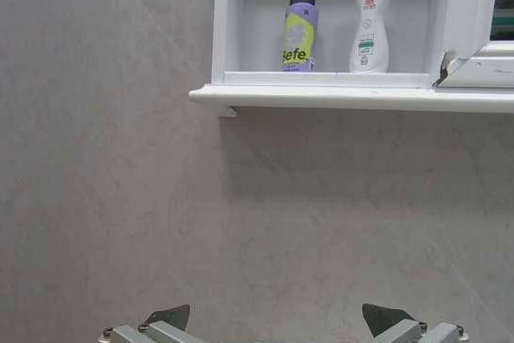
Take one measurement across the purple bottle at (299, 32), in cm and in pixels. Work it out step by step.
Physical size ≈ 4.0 cm
Edge pixels: (285, 32), (316, 34)
Apparent size = √((316 - 285)² + (34 - 32)²) = 31 px
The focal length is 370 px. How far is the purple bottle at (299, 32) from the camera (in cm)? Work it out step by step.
Depth = focal length × physical size / apparent size = 370 × 4.0 / 31 = 47.7 cm
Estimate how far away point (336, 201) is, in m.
0.55
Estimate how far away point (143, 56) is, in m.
0.57
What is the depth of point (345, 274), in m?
0.56
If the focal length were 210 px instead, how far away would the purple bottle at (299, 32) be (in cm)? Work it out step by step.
Depth = focal length × physical size / apparent size = 210 × 4.0 / 31 = 27.1 cm
